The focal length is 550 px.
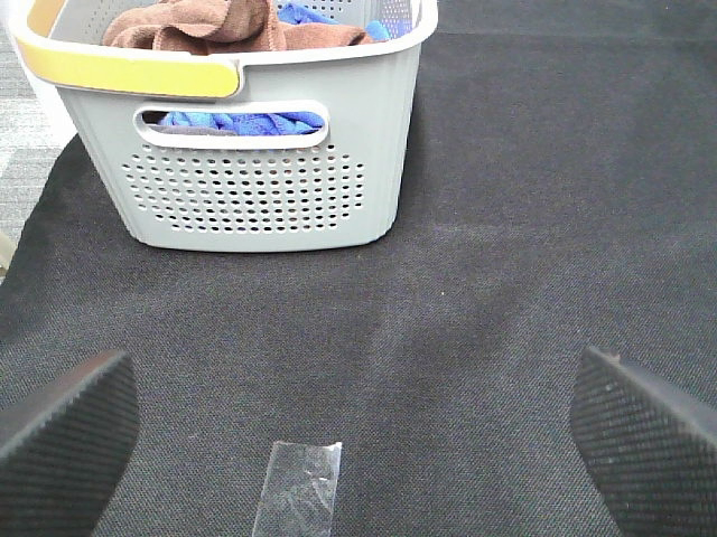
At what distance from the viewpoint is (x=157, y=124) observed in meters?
0.39

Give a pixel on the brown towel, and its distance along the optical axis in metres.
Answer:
[213, 24], 0.424 metres

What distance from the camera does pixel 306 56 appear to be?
31.4 cm

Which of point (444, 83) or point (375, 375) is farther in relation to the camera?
point (444, 83)

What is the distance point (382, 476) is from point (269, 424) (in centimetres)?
8.0

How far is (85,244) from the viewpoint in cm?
46.6

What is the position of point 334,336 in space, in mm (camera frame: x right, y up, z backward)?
(-17, -69, -413)

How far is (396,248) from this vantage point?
18.53 inches

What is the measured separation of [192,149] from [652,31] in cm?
63.8

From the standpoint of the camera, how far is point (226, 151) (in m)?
0.37

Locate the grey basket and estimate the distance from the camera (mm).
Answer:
[259, 178], 393 mm

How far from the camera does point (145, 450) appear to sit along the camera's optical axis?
13.85 inches

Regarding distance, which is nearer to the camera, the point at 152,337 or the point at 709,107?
the point at 152,337

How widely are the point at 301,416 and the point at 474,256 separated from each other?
0.20 m

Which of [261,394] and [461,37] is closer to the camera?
[261,394]

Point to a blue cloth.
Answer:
[241, 119]

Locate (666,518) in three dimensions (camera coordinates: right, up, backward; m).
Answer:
(0.051, -0.045, -0.091)

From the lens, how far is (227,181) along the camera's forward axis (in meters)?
0.39

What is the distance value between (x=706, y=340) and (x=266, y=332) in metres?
0.33

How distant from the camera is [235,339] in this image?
1.344 ft
